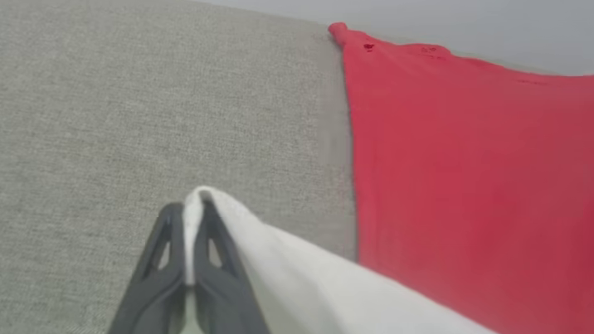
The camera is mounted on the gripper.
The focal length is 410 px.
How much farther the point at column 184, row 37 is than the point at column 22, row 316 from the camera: 17 centimetres.
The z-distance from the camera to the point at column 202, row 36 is 31 centimetres.
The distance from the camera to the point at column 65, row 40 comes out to 26 centimetres.
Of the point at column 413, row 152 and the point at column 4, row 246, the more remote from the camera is the point at column 413, row 152.
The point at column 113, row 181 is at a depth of 18 centimetres.
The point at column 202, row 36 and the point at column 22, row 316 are 24 centimetres apart.
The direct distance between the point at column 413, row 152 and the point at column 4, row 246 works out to 23 centimetres.
